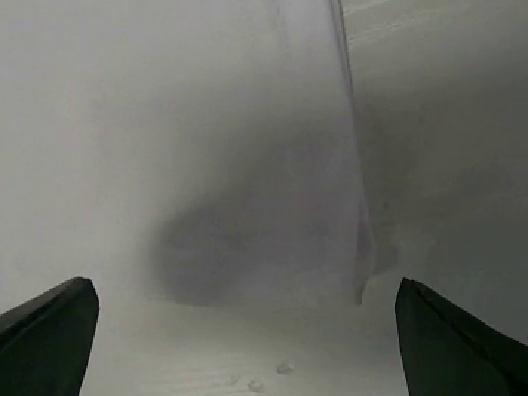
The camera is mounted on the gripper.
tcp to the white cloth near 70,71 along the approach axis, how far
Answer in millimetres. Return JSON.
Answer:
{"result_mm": 42}
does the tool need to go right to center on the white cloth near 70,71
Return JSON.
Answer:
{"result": false}
